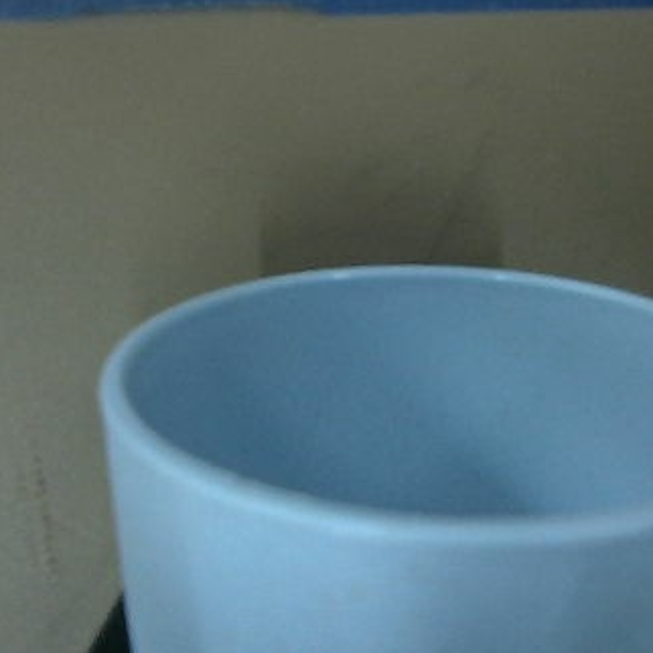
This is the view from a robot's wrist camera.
Distance from the fingertips to the cup: 1 inch.
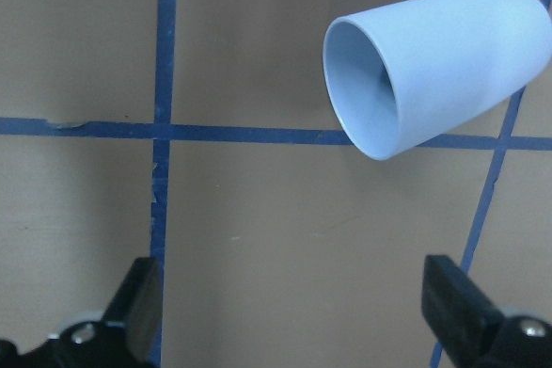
Distance from the fingertips to the cup: 5 inches.
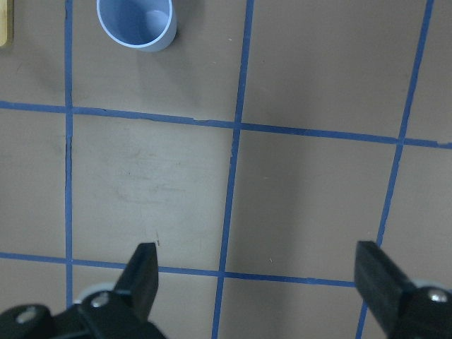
Distance from the fingertips to the cup: 15 inches.
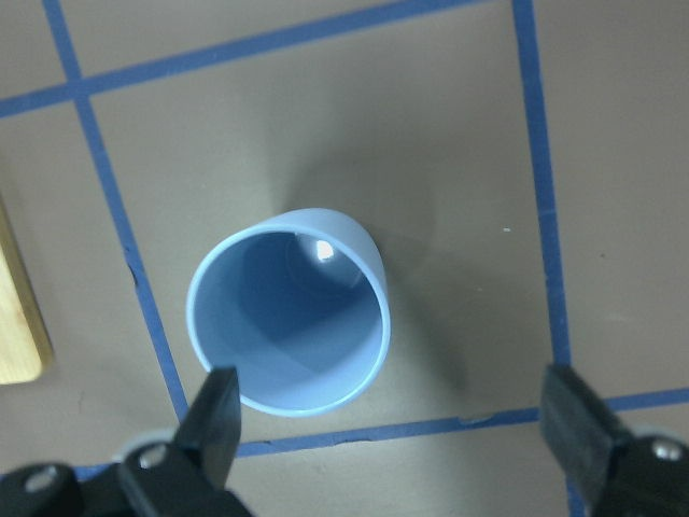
Distance from the fingertips to the cup: 5 inches.
